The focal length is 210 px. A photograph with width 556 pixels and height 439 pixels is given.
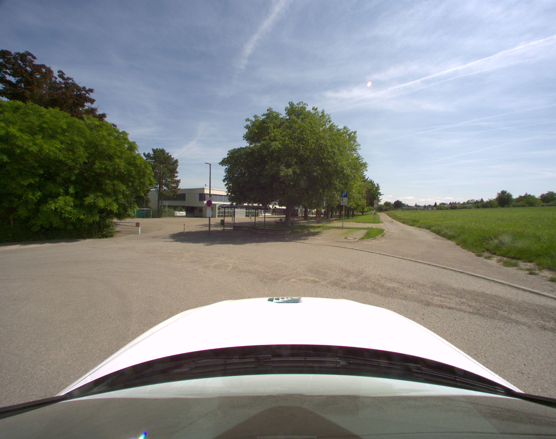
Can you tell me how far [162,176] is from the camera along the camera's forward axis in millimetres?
46963

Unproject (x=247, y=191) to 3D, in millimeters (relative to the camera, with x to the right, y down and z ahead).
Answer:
(-2738, -2158, 16722)

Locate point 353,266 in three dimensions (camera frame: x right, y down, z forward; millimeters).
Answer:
(2191, 1461, 6386)

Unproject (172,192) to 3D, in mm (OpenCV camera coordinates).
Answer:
(-25803, -6072, 49309)

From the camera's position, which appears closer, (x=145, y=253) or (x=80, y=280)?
(x=80, y=280)

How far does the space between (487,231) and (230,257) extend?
36.9 ft

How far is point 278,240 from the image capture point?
1372cm

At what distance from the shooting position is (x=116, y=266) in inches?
277

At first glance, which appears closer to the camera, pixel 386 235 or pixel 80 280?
pixel 80 280

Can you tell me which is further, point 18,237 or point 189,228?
point 189,228

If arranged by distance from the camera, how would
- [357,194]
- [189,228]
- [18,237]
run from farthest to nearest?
[357,194] > [189,228] > [18,237]

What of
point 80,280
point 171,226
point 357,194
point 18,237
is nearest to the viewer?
point 80,280

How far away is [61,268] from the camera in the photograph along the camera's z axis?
6998mm

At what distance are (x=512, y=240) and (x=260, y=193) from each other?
12.7m

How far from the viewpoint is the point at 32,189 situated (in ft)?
41.2

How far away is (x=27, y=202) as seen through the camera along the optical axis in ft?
42.8

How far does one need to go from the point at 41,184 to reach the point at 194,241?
9876mm

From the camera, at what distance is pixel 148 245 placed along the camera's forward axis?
504 inches

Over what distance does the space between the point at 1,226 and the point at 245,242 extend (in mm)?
15605

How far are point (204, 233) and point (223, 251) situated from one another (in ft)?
34.5

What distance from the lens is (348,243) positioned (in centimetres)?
1196

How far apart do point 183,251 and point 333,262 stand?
738 centimetres

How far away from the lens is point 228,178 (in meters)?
18.8
